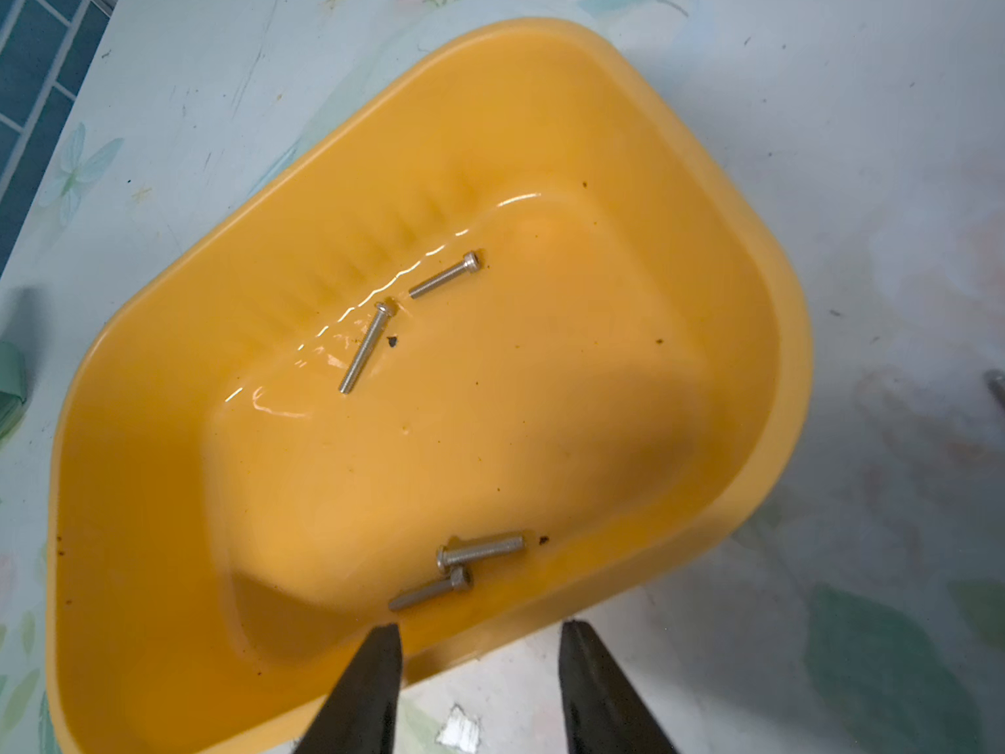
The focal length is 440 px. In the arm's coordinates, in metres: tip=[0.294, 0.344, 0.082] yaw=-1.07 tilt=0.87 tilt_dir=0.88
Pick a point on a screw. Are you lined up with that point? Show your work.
Screw: at (468, 266)
Spot straight below the gripper: (481, 637)
Offset right in the image: about -0.027 m
Offset up in the image: about 0.129 m
Image right, in the arm's axes = (cos(yaw), sin(yaw)) = (cos(-1.07), sin(-1.07)) = (0.480, -0.877)
Image up, in the arm's axes = (-sin(yaw), cos(yaw)) = (0.877, 0.480)
Move = offset right * image right + offset up * image up = -0.027 * (0.480, -0.877) + 0.129 * (0.877, 0.480) = (0.100, 0.086) m
Target = tip + move = (0.294, 0.344) + (0.100, 0.086) = (0.394, 0.430) m
Distance to move = sqrt(0.100^2 + 0.086^2) = 0.132 m
Lined up (within 0.02 m)? 0.132 >= 0.02, so no
